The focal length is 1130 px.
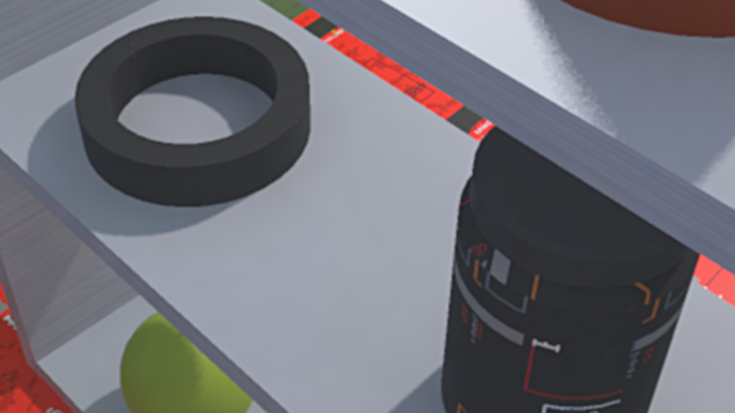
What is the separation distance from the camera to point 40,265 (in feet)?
2.068

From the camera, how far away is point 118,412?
65.0 cm

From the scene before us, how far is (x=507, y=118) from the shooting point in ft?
0.774

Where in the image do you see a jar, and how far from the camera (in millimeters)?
[554, 316], 326 millimeters

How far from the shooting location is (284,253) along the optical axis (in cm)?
46.6

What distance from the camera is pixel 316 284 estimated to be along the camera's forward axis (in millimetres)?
454

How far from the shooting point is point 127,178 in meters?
0.480

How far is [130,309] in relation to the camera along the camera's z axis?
0.703m

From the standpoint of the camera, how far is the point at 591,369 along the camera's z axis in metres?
0.341
